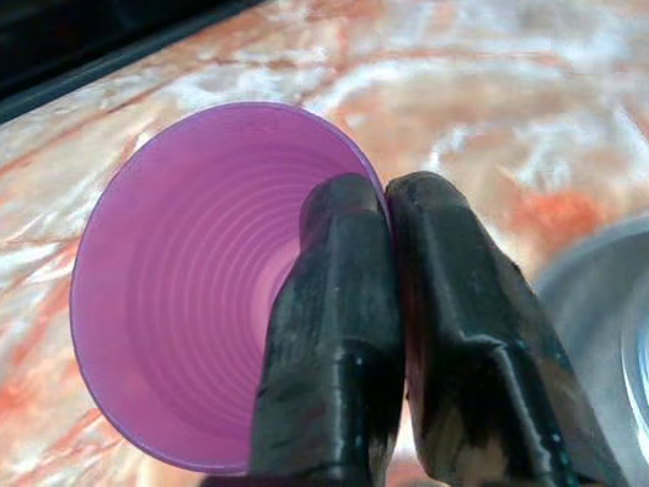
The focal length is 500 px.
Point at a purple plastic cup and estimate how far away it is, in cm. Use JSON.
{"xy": [188, 252], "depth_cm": 14.0}
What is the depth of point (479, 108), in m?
0.371
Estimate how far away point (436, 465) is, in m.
0.070
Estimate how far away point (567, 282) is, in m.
0.206
